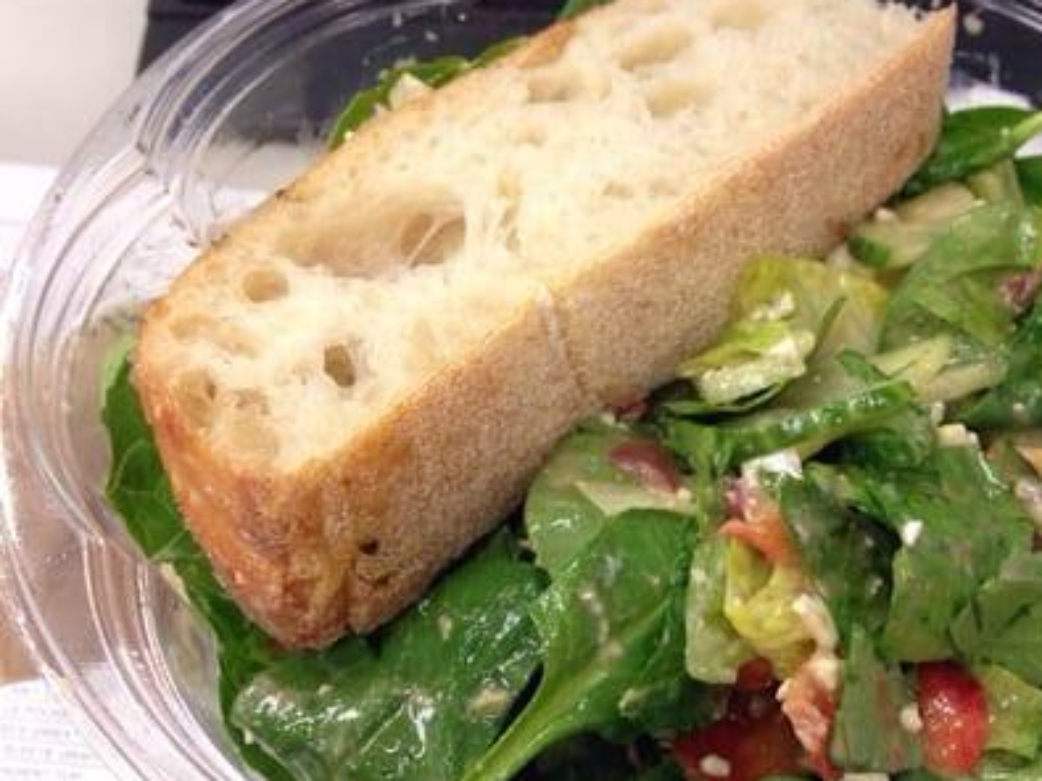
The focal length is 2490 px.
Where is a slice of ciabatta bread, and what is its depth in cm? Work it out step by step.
Location: (515, 270)
Opposite edges: (183, 507), (903, 9)
Size in the image = √((903 - 183)² + (507 - 9)²) = 875 px
Real size ≈ 11.5 cm
Depth = focal length · real size / size in the image = 2490 · 11.5 / 875 = 32.7 cm
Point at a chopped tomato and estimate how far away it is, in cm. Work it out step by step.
Location: (739, 750)
Opposite edges: (684, 769), (792, 732)
Size in the image = √((792 - 684)² + (769 - 732)²) = 114 px
Real size ≈ 1.4 cm
Depth = focal length · real size / size in the image = 2490 · 1.4 / 114 = 30.6 cm
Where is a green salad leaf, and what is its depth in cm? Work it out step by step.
Location: (402, 697)
Opposite edges: (299, 779), (544, 581)
Size in the image = √((544 - 299)² + (779 - 581)²) = 315 px
Real size ≈ 3.9 cm
Depth = focal length · real size / size in the image = 2490 · 3.9 / 315 = 30.8 cm
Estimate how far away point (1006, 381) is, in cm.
33.2
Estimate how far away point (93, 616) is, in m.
0.309
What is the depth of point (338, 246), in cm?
33.1
